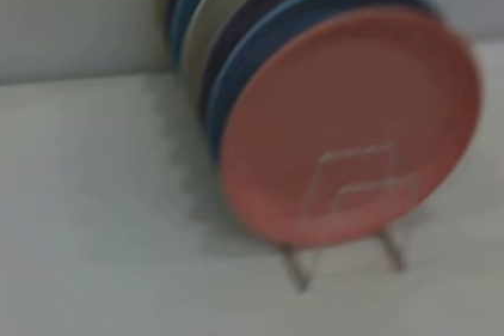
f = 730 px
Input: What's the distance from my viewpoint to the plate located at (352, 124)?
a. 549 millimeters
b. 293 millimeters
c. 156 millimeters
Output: a
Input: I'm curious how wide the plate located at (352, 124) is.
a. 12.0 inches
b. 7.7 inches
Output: b
